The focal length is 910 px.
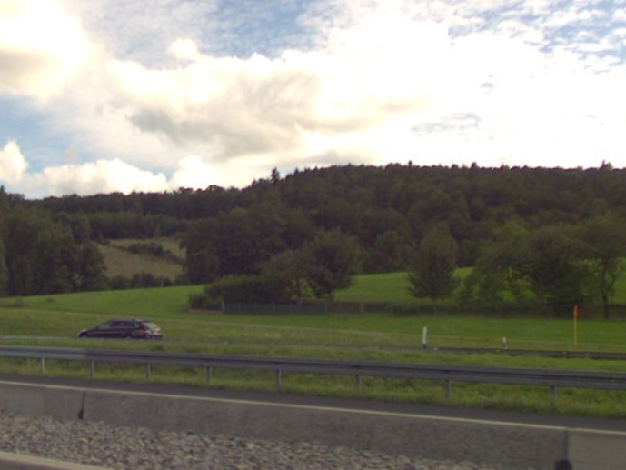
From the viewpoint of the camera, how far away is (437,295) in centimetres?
7864

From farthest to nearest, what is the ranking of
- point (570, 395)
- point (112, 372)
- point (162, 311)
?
1. point (162, 311)
2. point (112, 372)
3. point (570, 395)

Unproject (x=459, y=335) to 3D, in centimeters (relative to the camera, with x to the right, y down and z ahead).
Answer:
(947, 667, 6366)

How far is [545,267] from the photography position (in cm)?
7654

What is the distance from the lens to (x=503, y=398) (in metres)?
18.1

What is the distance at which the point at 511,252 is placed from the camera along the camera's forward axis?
251 feet

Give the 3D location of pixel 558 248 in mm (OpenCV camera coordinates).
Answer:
(18471, 1174, 75723)

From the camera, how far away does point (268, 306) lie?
79.2 metres

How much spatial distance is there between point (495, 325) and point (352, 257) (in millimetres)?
14203

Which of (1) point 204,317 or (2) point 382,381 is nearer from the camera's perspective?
(2) point 382,381

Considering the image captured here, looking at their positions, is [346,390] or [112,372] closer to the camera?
[346,390]

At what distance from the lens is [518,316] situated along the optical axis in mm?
75226

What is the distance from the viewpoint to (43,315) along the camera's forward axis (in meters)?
76.2

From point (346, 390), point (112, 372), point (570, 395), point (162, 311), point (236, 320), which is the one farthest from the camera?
point (162, 311)

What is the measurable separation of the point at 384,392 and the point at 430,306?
53412 mm

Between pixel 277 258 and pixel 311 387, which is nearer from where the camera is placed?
pixel 311 387

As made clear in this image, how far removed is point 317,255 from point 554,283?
1893 cm

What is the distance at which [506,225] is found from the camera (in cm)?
8060

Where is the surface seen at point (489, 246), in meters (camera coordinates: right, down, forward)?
(14.31, 1.10, 80.89)

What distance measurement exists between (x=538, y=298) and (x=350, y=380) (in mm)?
55972

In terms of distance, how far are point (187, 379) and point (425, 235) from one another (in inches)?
2230

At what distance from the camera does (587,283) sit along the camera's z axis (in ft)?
247

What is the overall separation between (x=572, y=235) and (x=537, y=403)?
204 feet
